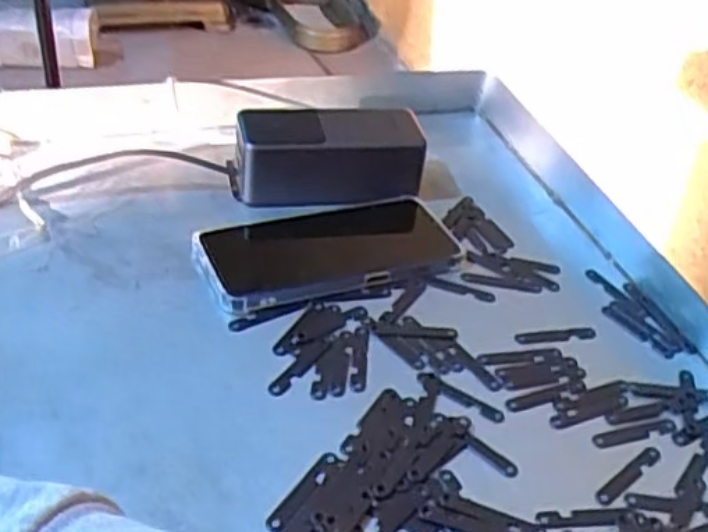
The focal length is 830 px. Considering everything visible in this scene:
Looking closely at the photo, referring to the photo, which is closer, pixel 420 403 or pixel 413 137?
pixel 420 403

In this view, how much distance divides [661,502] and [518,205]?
26.3 centimetres

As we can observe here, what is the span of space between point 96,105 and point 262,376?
28.2cm

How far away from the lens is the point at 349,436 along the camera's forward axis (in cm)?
41.9

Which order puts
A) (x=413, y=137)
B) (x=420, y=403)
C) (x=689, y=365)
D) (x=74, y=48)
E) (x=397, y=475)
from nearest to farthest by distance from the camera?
(x=397, y=475)
(x=420, y=403)
(x=689, y=365)
(x=413, y=137)
(x=74, y=48)

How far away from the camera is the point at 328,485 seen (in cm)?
40.2

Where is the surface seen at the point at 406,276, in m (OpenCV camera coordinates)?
(0.033, 0.007, 0.527)

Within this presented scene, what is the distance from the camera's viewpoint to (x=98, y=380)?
441mm

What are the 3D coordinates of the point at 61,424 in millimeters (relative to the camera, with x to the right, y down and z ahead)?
(-144, 78, 414)

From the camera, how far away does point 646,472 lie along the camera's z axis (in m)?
0.42

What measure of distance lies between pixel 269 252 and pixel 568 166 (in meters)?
0.24

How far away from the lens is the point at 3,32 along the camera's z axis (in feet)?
7.39

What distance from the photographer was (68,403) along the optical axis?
425 millimetres

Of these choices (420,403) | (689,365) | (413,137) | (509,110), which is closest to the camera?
(420,403)

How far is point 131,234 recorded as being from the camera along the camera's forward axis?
54.0cm

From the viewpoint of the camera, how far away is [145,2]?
2.43 meters

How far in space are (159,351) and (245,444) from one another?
3.29 inches

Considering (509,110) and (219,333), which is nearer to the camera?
(219,333)

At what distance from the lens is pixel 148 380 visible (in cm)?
44.6

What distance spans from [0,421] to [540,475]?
267 millimetres

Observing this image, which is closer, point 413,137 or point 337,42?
point 413,137

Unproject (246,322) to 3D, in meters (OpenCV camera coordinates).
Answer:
(-0.062, 0.033, 0.484)

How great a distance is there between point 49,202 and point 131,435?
0.684 ft
